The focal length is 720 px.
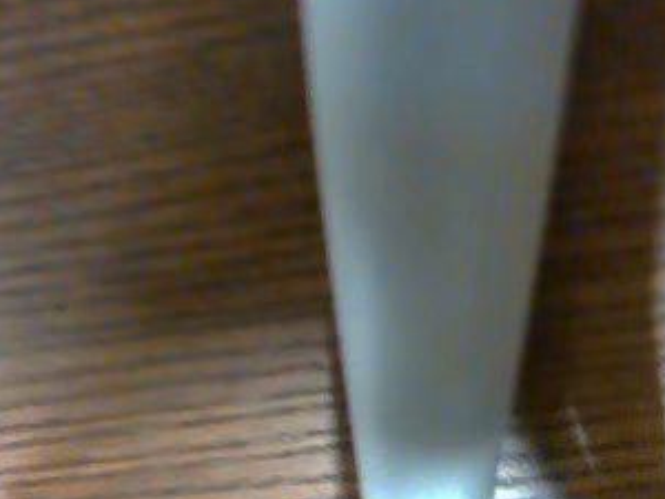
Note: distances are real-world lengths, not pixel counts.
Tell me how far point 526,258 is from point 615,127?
1.5 cm

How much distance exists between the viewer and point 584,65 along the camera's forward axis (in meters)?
0.07

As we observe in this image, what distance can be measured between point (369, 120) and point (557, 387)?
1.63 inches

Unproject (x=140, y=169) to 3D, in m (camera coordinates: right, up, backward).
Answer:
(-0.019, 0.008, -0.071)

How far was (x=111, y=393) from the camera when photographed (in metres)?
0.08

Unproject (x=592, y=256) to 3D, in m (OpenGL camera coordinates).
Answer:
(0.027, -0.001, -0.077)

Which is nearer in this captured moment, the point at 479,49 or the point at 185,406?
the point at 479,49

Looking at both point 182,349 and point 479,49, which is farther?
point 182,349

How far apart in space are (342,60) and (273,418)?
0.04 meters

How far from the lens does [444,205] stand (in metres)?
0.06

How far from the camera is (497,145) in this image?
62 millimetres

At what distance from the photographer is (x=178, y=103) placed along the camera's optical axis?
2.71 inches

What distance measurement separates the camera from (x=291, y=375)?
82 millimetres

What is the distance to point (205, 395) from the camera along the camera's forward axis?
8.2 cm

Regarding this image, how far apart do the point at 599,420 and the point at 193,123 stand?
0.06m

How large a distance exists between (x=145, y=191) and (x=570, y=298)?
0.05 metres

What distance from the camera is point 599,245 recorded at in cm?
7.6

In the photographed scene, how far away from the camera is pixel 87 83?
68mm

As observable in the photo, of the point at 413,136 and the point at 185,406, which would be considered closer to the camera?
the point at 413,136

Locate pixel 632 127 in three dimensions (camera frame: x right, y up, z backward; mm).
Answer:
(29, 12, -72)
